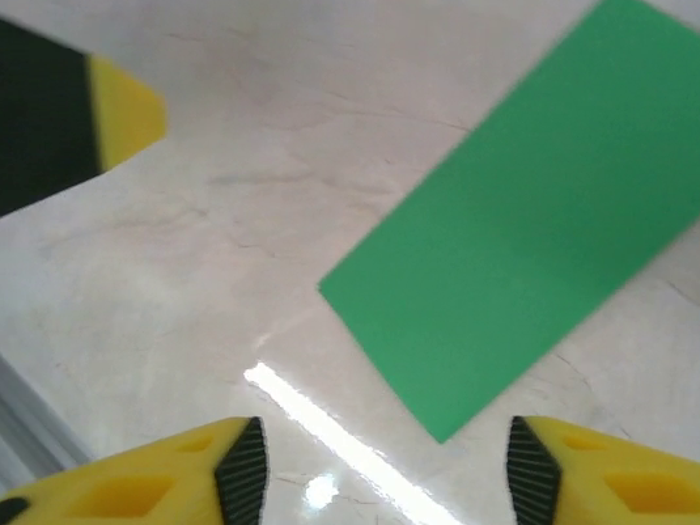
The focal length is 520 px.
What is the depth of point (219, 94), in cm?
28.7
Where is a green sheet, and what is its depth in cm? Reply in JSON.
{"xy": [639, 122], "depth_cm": 21.2}
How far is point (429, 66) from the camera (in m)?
0.247
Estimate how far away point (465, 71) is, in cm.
24.0
